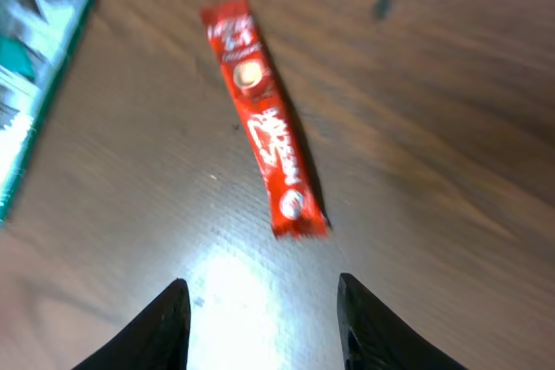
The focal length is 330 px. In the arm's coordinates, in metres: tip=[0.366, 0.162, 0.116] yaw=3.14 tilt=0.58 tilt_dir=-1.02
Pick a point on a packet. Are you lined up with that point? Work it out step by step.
Packet: at (297, 216)
Going straight down, the gripper lands at: (321, 250)
Error right in the picture ≈ -0.015 m
Error up in the picture ≈ 0.021 m
Picture right, in the arm's axes = (cos(yaw), sin(yaw)) = (cos(3.14), sin(3.14)) = (-1.000, 0.002)
Picture up, in the arm's axes = (-sin(yaw), cos(yaw)) = (-0.002, -1.000)
Move = error right · picture right + error up · picture up = -0.015 · (-1.000, 0.002) + 0.021 · (-0.002, -1.000) = (0.015, -0.021) m
Goal = tip + move = (0.366, 0.162) + (0.015, -0.021) = (0.381, 0.141) m
Distance to move = √(0.015² + (-0.021)²) = 0.026 m
Lined up (within 0.02 m)? 0.026 ≥ 0.02, so no
